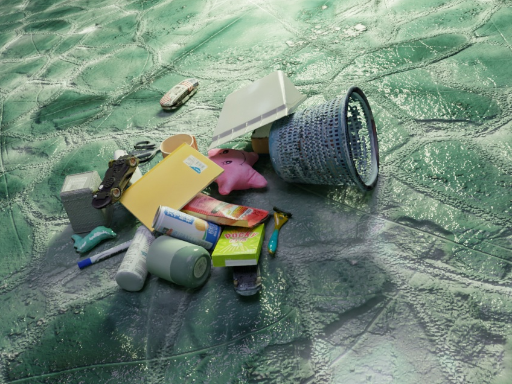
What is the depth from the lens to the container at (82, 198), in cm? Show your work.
Edges: (71, 174), (92, 230)
True span parallel to the image plane: about 13.9 cm
Apparent span = sqrt((92 - 71)^2 + (230 - 174)^2) = 60 px
Focal length: about 550 px
Distance = focal length * true span / apparent span = 550 * 13.9 / 60 = 127.4 cm
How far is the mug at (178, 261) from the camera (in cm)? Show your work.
Edges: (147, 252), (210, 272)
True span parallel to the image plane: about 12.9 cm
Apparent span = sqrt((210 - 147)^2 + (272 - 252)^2) = 66 px
Distance = focal length * true span / apparent span = 550 * 12.9 / 66 = 107.5 cm
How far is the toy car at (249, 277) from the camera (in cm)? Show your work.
Edges: (247, 264), (247, 296)
True span parallel to the image plane: about 6.0 cm
Apparent span = 296 - 264 = 32 px
Distance = focal length * true span / apparent span = 550 * 6.0 / 32 = 103.1 cm
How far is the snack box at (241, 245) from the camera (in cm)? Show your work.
Edges: (212, 251), (261, 251)
True span parallel to the image plane: about 9.6 cm
Apparent span = 261 - 212 = 49 px
Distance = focal length * true span / apparent span = 550 * 9.6 / 49 = 107.8 cm
